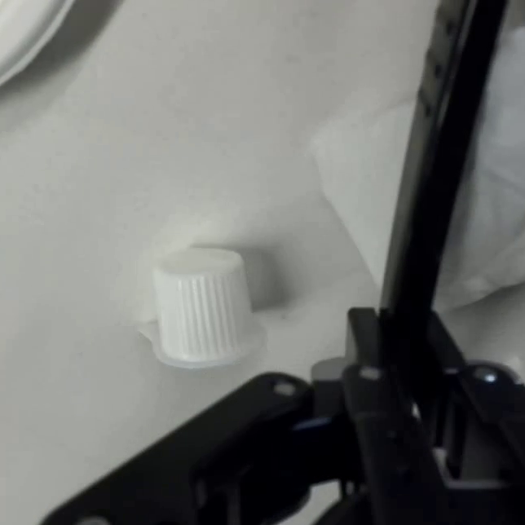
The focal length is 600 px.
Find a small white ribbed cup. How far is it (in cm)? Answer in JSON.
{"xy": [212, 333], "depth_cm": 17.6}
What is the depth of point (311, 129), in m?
0.173
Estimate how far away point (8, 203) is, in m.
0.181
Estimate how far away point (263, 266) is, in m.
0.198
